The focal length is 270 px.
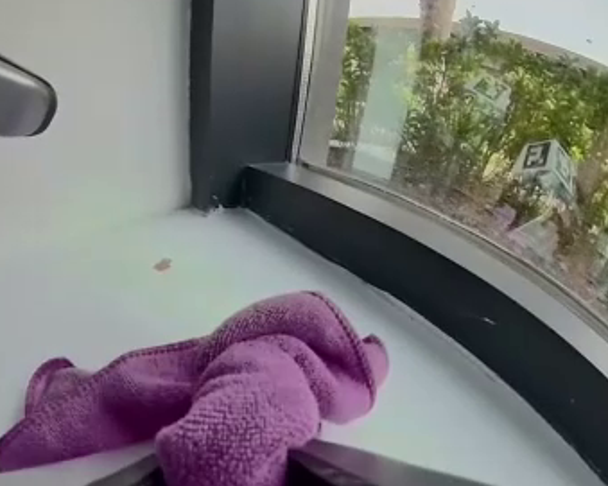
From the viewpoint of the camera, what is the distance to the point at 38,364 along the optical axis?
0.317ft

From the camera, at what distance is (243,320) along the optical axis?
10.5 centimetres

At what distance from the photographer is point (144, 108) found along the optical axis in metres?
0.236

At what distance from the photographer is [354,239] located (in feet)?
0.767

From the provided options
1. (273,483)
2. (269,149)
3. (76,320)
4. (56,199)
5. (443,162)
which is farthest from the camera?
(269,149)

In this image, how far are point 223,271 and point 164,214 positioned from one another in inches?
5.31

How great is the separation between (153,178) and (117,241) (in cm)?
8.5

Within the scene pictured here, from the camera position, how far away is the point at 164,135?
263mm

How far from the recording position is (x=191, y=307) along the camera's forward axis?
0.171 m

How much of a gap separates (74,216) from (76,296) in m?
0.118

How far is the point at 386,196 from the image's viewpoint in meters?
0.291

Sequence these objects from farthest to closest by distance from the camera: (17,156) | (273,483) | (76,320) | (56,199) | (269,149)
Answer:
(269,149), (56,199), (17,156), (76,320), (273,483)

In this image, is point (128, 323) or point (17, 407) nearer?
point (17, 407)

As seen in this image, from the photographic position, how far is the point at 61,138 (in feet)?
0.610

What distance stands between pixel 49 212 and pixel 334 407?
29.7 cm

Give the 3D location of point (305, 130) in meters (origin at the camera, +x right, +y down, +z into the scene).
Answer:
(0.006, -0.145, 0.351)

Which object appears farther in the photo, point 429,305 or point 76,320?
point 429,305

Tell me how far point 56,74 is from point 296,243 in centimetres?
27.5

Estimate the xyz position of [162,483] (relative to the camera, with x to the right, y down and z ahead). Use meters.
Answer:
(-0.037, 0.068, 0.051)

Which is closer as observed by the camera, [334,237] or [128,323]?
[128,323]

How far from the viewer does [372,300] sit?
21.6 cm

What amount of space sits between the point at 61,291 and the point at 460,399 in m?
0.290

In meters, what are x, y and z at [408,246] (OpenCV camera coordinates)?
(0.077, 0.001, 0.204)
